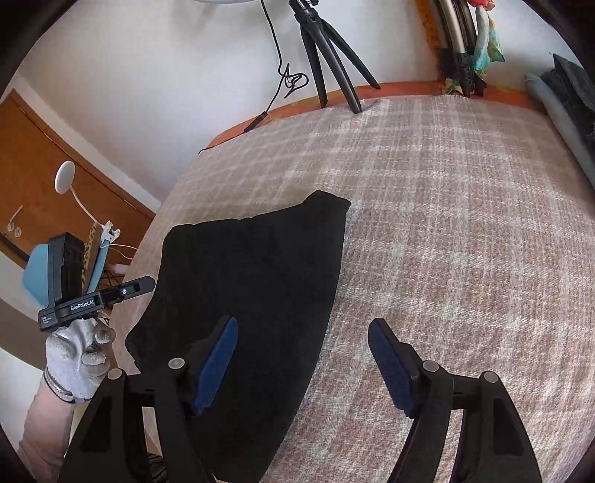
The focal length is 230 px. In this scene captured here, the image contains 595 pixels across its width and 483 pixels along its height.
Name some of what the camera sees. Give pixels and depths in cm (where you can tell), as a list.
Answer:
- pants (253,282): 19.1 cm
- wooden door (38,170)

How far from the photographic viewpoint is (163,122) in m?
0.604

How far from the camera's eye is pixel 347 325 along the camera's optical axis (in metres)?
0.152

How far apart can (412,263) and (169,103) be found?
769mm

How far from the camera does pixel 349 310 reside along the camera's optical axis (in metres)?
0.157

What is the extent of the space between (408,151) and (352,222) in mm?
102

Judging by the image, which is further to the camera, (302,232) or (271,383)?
(302,232)

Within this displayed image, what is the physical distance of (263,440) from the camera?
12.4 centimetres

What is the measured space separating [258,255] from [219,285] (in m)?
0.048

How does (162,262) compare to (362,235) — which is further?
(162,262)

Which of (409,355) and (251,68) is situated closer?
(409,355)

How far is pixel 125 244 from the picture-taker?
127.9 centimetres

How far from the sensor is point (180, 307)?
0.214 meters

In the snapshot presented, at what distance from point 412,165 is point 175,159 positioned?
99.2 centimetres

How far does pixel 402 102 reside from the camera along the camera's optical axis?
0.237 meters

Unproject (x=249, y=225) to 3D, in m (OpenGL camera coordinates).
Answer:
(-0.048, 0.030, -0.214)

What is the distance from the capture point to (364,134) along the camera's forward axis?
0.239m

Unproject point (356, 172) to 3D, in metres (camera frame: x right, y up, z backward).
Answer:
(0.057, 0.086, -0.215)
